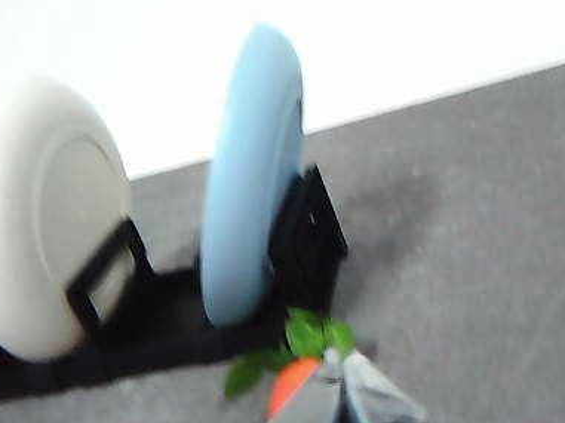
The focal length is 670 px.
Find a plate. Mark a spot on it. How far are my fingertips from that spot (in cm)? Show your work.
Where the fingertips would meet: pixel (343, 373), depth ≈ 13.4 cm
Plate: pixel (254, 165), depth ≈ 36.3 cm
Forward = object depth - fingertip depth = 36.3 - 13.4 = 22.9 cm
Right of the fingertips ≈ -4.9 cm
Down from the fingertips ≈ -6.9 cm
Distance = √(forward² + right² + down²) = √(22.9² + (-4.9)² + (-6.9)²) = 24.4 cm
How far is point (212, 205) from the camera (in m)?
0.360
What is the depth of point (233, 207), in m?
0.362
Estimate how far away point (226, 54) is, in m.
0.769
